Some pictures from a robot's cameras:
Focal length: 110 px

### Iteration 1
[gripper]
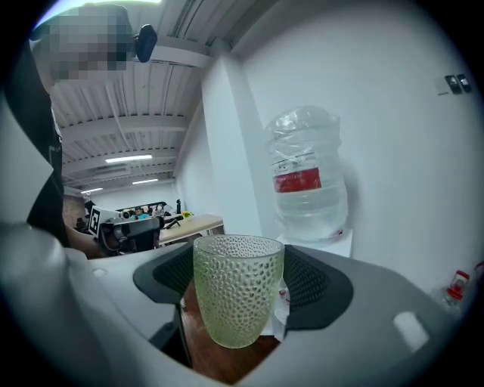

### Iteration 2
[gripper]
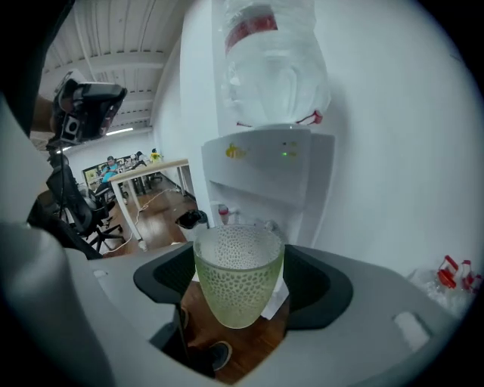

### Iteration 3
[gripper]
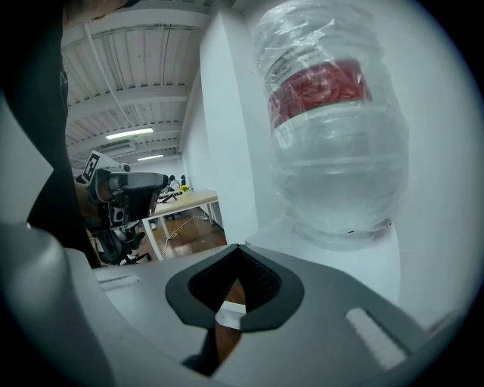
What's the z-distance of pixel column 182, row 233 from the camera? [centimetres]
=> 198.8
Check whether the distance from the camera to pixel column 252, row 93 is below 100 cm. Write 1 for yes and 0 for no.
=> 1
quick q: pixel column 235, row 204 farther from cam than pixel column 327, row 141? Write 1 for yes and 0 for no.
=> 1
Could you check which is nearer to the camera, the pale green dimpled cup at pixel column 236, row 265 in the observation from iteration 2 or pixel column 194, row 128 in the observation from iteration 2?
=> pale green dimpled cup at pixel column 236, row 265 in the observation from iteration 2
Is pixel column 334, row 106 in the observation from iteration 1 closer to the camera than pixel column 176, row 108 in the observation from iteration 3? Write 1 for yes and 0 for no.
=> 1
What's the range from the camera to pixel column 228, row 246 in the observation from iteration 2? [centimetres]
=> 10.2
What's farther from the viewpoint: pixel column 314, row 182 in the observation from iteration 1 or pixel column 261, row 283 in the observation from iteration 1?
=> pixel column 314, row 182 in the observation from iteration 1
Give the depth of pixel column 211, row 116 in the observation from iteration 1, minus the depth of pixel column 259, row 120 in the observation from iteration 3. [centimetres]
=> 51.0
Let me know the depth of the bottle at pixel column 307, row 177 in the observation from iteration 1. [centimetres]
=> 29.8
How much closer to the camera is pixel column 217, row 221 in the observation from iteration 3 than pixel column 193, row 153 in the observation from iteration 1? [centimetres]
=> 33.8
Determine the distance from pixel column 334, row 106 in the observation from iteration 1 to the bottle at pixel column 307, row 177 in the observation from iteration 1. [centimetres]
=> 57.3
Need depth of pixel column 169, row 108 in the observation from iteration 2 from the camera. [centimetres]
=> 167.6
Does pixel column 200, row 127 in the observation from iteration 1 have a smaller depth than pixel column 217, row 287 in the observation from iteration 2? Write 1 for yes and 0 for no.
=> 0
